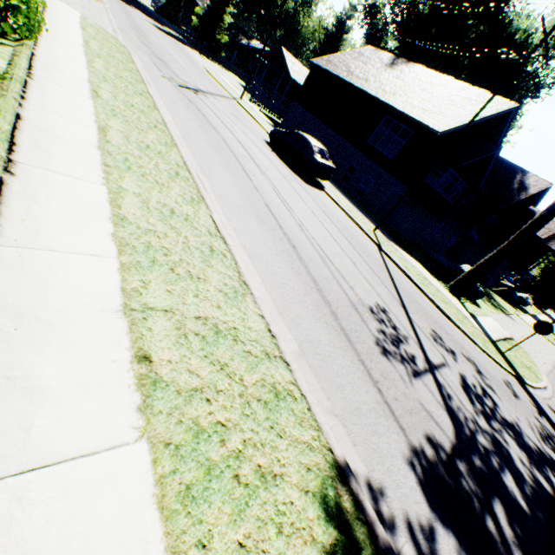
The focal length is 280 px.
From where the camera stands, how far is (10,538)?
161 centimetres

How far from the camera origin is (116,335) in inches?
111

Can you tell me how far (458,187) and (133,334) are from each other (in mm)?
25335

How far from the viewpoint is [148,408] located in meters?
2.50

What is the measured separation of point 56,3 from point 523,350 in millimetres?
26493

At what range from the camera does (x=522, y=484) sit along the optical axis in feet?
16.6

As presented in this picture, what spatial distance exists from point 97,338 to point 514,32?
50348mm

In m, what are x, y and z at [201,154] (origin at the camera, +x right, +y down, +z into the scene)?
(-2.36, -3.82, 8.63)

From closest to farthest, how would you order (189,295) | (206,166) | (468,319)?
(189,295) → (206,166) → (468,319)

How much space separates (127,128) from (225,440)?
23.7 feet

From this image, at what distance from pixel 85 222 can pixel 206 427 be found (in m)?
3.09

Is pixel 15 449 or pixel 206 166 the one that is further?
pixel 206 166

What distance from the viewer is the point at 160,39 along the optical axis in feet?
84.9

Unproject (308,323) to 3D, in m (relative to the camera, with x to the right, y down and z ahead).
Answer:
(0.56, 0.85, 5.07)

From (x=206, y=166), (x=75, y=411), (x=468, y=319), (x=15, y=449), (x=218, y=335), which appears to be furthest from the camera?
(x=468, y=319)

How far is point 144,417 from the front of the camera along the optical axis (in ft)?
7.96

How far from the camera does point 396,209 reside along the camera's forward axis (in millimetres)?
22125

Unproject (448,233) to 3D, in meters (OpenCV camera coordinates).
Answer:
(18.34, -4.69, 29.72)

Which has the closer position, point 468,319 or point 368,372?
point 368,372

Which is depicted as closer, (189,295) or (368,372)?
(189,295)

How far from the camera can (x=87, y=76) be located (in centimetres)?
780

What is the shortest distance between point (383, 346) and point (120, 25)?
2568 cm

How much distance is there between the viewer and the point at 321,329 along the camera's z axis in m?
5.16
